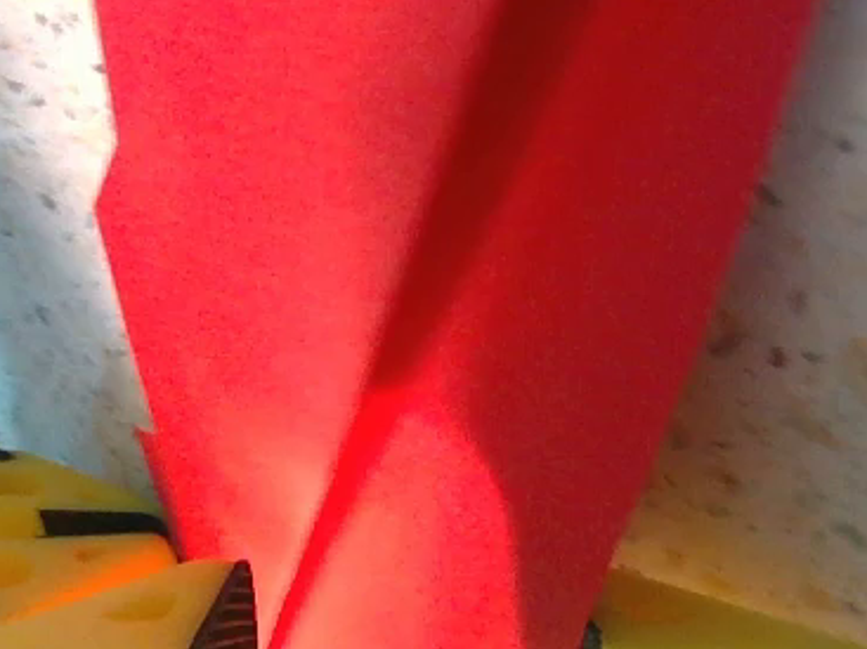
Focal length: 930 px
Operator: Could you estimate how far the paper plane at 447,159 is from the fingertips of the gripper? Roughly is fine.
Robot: 2 inches
